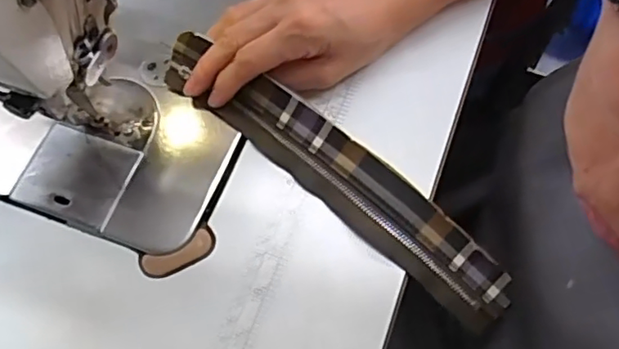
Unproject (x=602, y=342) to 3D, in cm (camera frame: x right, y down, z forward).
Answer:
(12.1, 6.9, 23.9)

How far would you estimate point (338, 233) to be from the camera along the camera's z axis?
1.136ft

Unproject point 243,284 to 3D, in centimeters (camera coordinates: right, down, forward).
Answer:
(-3.8, 6.2, 33.6)

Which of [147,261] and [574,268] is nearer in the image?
[574,268]

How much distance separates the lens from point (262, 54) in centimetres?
34.2

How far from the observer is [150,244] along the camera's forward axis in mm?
350

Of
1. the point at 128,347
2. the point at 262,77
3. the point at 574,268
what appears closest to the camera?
the point at 574,268

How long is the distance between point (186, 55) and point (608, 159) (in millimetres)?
314

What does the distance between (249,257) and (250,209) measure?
29 millimetres

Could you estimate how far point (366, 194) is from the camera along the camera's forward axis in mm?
348

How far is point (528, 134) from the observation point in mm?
326

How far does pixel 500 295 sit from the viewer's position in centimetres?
33.4

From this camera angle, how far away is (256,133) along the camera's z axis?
37.0 centimetres

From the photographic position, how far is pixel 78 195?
361mm

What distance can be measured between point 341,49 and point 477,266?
153 mm

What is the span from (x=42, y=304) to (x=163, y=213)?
8.3 cm

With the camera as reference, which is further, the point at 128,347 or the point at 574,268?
the point at 128,347

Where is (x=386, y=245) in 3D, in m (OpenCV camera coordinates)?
(0.045, 0.041, 0.341)

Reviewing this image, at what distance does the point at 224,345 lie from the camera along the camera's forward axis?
323 mm

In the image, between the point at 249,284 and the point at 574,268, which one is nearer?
the point at 574,268

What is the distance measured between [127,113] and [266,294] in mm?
150

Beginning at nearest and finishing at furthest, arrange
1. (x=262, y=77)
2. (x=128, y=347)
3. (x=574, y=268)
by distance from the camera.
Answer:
(x=574, y=268)
(x=128, y=347)
(x=262, y=77)

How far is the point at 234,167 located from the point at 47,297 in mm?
129
